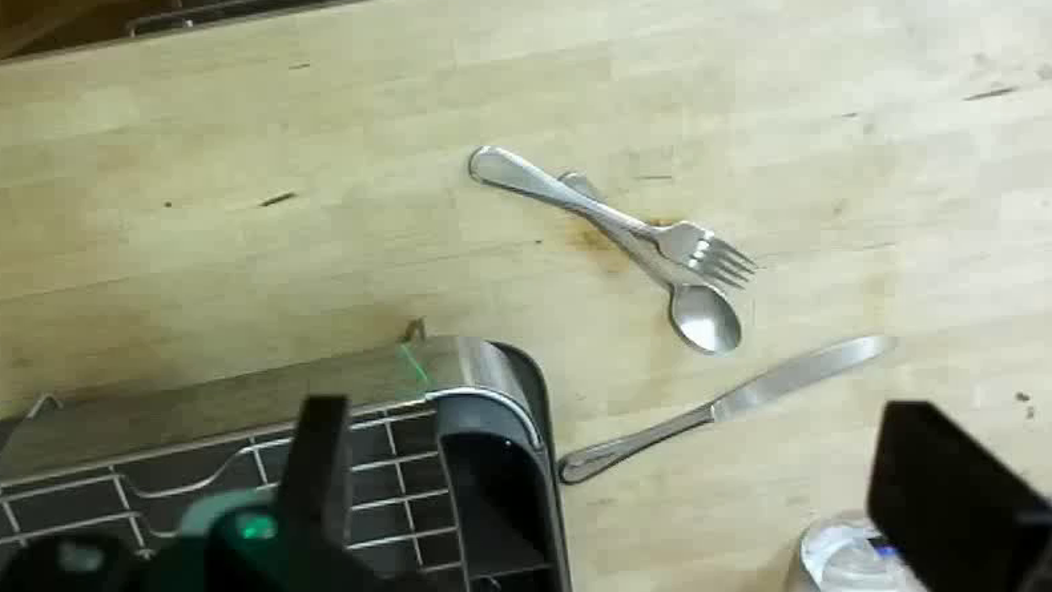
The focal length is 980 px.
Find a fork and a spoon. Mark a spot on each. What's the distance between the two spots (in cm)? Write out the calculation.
Fork: at (685, 241), depth ≈ 62.6 cm
Spoon: at (702, 314), depth ≈ 65.0 cm
Offset in the image plane ≈ 5.0 cm
Depth offset = 65.0 − 62.6 = 2.4 cm
Straight-line distance = √(offset in the image plane² + depth offset²) = √(5.0² + 2.4²) = 5.5 cm
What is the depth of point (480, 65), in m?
0.570
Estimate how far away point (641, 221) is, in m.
0.619
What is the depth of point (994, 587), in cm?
12.7
